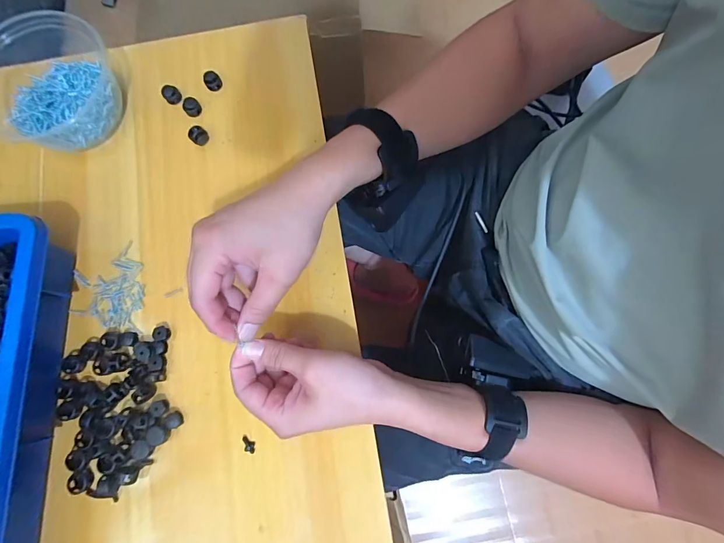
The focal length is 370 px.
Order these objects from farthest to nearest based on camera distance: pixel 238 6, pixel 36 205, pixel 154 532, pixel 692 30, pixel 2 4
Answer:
pixel 2 4 > pixel 238 6 > pixel 36 205 > pixel 154 532 > pixel 692 30

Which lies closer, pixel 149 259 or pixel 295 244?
pixel 295 244

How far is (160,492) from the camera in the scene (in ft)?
1.042

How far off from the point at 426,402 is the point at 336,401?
0.071 m

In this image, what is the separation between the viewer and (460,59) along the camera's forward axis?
302mm

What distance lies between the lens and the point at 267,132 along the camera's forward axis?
38.1 centimetres

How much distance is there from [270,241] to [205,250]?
0.041 meters

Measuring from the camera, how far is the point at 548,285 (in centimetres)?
30.8

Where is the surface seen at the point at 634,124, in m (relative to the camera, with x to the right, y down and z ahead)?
(0.177, -0.095, 0.239)

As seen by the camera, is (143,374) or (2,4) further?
(2,4)

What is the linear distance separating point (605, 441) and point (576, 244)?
0.558 feet

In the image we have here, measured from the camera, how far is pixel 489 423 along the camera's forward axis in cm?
29.0

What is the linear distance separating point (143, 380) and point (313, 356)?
0.550ft

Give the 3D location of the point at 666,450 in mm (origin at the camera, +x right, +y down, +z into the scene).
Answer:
(240, 141, 290)

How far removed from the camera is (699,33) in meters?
0.188

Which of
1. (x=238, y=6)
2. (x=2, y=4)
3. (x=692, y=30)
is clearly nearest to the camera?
(x=692, y=30)

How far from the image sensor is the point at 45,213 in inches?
14.74

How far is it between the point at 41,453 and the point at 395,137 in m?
0.429

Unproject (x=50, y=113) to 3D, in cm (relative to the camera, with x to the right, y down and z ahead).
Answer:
(-31.6, -16.0, 37.3)

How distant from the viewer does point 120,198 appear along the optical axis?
37.8 centimetres

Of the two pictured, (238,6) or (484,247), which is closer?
(484,247)

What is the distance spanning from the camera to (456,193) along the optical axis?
42.4 cm

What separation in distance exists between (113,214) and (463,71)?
360 mm
